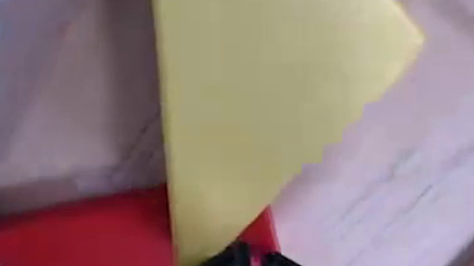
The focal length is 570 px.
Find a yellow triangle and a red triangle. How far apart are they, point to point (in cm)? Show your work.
Yellow triangle: pixel (285, 33), depth ≈ 11.0 cm
Red triangle: pixel (99, 251), depth ≈ 13.7 cm
Difference in the image plane ≈ 6.3 cm
Depth difference = 13.7 - 11.0 = 2.7 cm
Straight-line distance = sqrt(difference in the image plane^2 + depth difference^2) = sqrt(6.3^2 + 2.7^2) = 6.9 cm
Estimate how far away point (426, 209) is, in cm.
13.4
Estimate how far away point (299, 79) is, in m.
0.114
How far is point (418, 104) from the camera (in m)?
0.123
